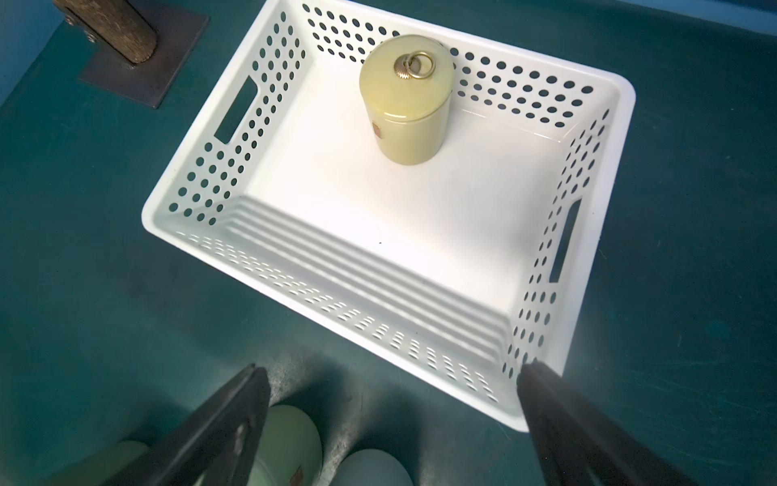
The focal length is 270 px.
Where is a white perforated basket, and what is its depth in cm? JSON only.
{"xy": [435, 258], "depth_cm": 28.0}
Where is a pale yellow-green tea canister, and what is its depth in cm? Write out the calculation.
Pixel: (406, 79)
Opposite edges: (361, 92), (449, 105)
Size in pixels = sqrt((449 - 361)^2 + (105 - 92)^2) = 89 px
Actual size: about 7.3 cm
Distance from the camera = focal length * actual size / size in pixels = 270 * 7.3 / 89 = 22.1 cm
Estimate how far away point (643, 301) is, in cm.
25.4
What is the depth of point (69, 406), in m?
0.280
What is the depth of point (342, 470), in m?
0.225
